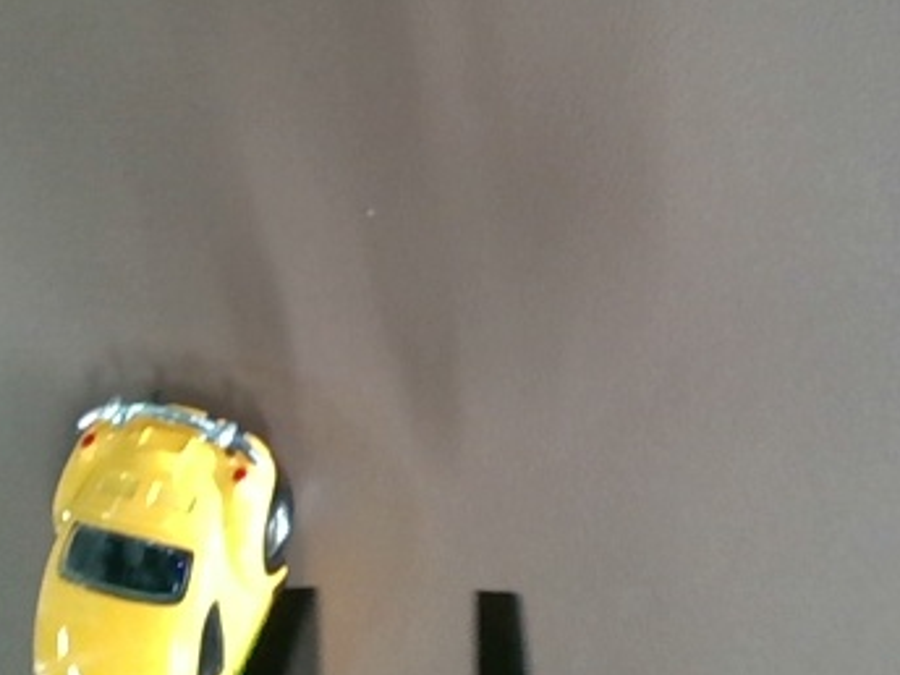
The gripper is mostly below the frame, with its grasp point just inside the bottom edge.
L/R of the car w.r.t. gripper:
left
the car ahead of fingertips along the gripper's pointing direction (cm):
3.3
